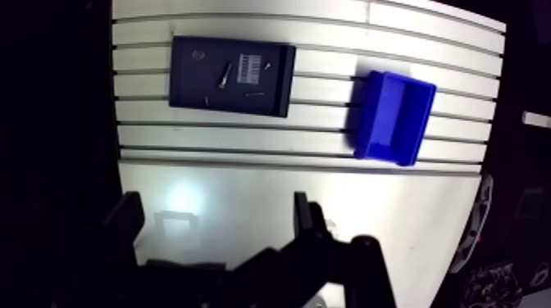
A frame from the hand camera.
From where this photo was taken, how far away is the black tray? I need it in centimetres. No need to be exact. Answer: 53 cm
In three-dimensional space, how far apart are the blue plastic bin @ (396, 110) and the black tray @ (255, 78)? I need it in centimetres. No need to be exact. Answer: 27 cm
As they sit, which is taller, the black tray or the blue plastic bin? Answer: the blue plastic bin
